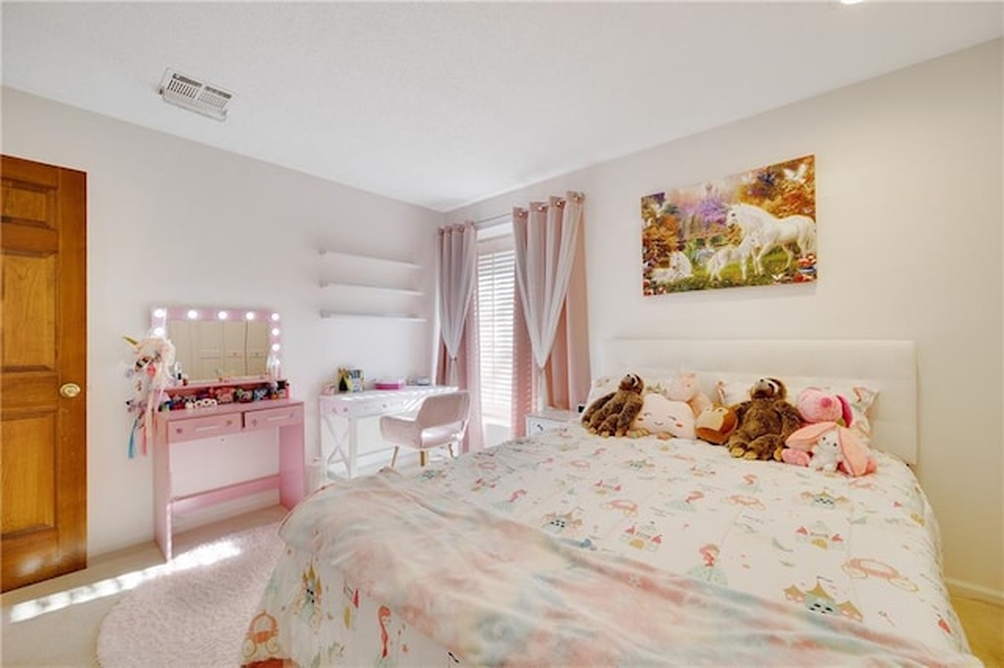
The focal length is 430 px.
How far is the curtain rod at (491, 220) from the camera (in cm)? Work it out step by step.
Edges: (475, 226), (511, 216)
Actual size ≈ 35.8 cm
Size in pixels = √((511 − 475)² + (226 − 216)²) = 37 px
Depth = focal length × actual size / size in pixels = 430 × 35.8 / 37 = 416.1 cm
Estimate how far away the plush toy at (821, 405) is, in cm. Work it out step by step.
Edges: (796, 405), (852, 410)
Actual size ≈ 27.0 cm
Size in pixels = √((852 − 796)² + (410 − 405)²) = 56 px
Depth = focal length × actual size / size in pixels = 430 × 27.0 / 56 = 207.3 cm
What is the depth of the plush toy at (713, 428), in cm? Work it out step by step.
Edges: (695, 425), (736, 425)
Actual size ≈ 21.8 cm
Size in pixels = 736 − 695 = 41 px
Depth = focal length × actual size / size in pixels = 430 × 21.8 / 41 = 228.6 cm
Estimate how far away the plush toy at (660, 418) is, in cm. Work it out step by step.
Edges: (633, 423), (695, 437)
Actual size ≈ 36.2 cm
Size in pixels = √((695 − 633)² + (437 − 423)²) = 64 px
Depth = focal length × actual size / size in pixels = 430 × 36.2 / 64 = 243.2 cm
